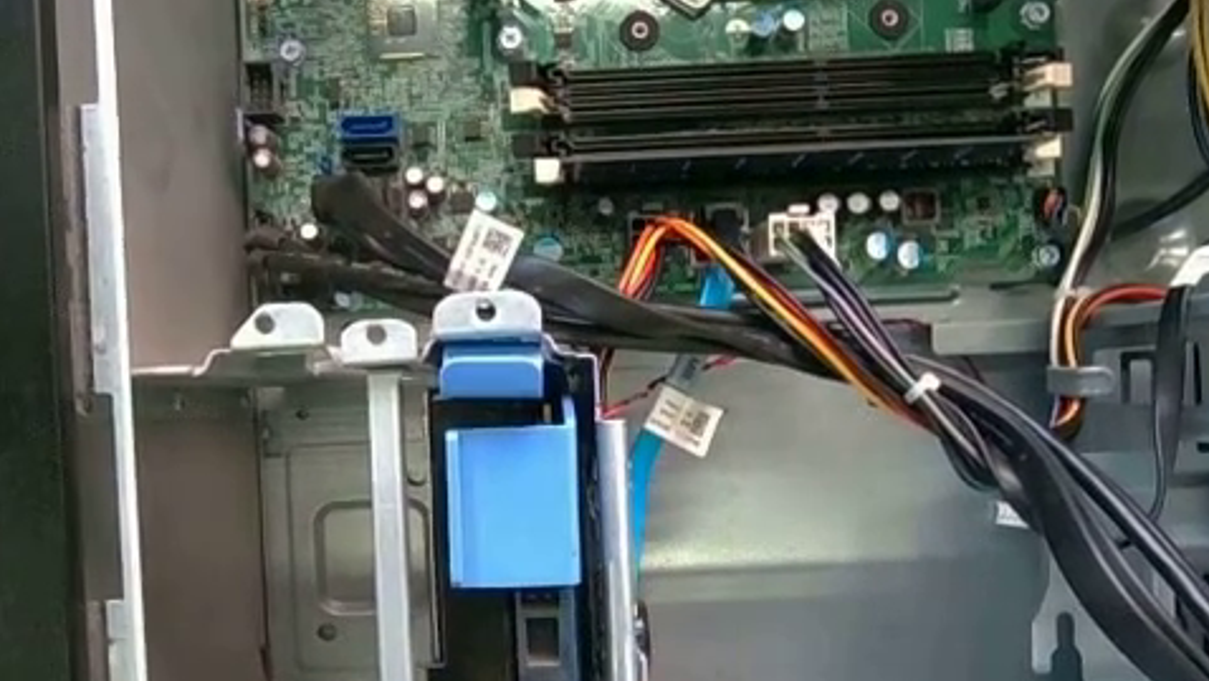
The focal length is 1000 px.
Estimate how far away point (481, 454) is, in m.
0.163
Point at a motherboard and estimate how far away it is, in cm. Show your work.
Pixel: (560, 13)
Edge pixels: (244, 40), (1055, 40)
Span in pixels = 1055 − 244 = 811 px
Actual span ≈ 24.5 cm
Distance = focal length × actual span / span in pixels = 1000 × 24.5 / 811 = 30.2 cm
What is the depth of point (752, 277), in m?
0.256
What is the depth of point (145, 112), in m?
0.219
